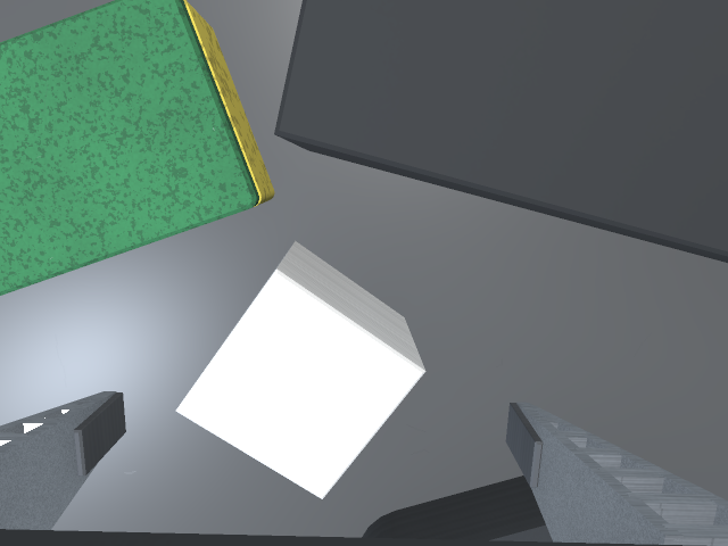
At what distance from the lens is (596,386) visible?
175 millimetres

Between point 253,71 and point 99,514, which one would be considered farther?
point 99,514

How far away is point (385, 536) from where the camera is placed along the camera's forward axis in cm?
17.3

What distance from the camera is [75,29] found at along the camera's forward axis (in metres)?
0.110

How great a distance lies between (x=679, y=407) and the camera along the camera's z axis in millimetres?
178

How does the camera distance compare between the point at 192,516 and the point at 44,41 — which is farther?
the point at 192,516

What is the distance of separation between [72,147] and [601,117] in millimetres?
118

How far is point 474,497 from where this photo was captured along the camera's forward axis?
0.178m

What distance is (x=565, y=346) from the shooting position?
0.560ft

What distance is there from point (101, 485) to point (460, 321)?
0.146 metres

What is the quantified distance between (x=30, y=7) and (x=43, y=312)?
0.313 ft

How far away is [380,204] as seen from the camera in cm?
15.7

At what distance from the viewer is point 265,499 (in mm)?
180

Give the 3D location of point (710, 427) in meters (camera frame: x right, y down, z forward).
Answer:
(0.133, 0.059, 0.181)

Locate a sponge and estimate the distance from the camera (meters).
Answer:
[117, 138], 0.116 meters

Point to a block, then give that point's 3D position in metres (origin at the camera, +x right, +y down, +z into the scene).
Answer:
(306, 373), at (-0.015, 0.026, 0.119)

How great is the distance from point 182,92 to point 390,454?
0.460 ft

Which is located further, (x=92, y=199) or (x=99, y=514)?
(x=99, y=514)

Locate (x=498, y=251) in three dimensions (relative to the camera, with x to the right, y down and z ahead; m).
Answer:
(0.047, -0.007, 0.162)
